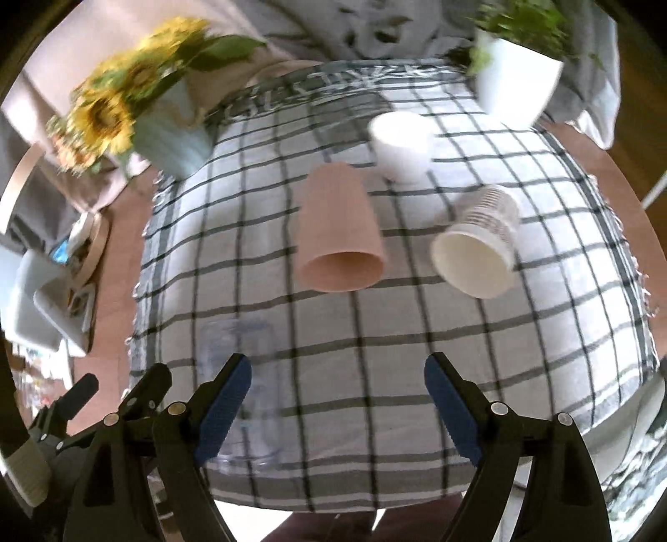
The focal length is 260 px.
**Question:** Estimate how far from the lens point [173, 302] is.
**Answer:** ~26.9 cm.

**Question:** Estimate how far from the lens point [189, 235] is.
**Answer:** ~30.0 cm.

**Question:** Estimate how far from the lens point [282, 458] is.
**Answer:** ~19.1 cm.

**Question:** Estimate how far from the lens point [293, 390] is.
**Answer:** ~21.2 cm.

